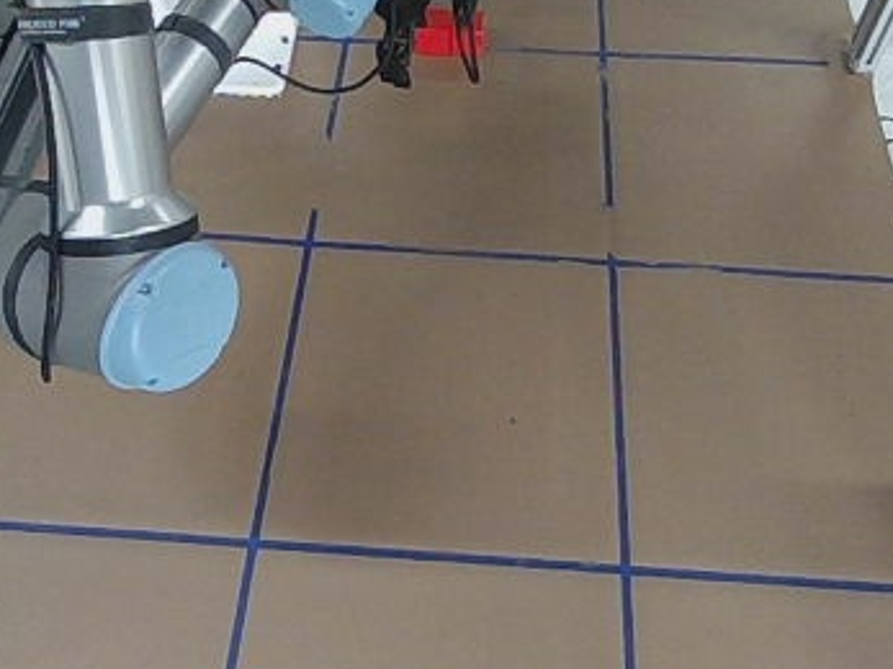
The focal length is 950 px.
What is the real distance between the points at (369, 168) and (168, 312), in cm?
67.5
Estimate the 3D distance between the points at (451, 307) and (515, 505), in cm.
26.8
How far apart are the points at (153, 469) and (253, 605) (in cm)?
19.9
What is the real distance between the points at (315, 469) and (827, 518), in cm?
56.7
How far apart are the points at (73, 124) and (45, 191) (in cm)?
16.4
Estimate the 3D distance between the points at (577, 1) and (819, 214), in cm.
52.5
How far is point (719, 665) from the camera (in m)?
0.954
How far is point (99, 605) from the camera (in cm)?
98.5
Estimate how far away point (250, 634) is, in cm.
97.0
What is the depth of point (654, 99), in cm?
140.8
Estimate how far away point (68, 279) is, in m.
0.685
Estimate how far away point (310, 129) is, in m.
1.373
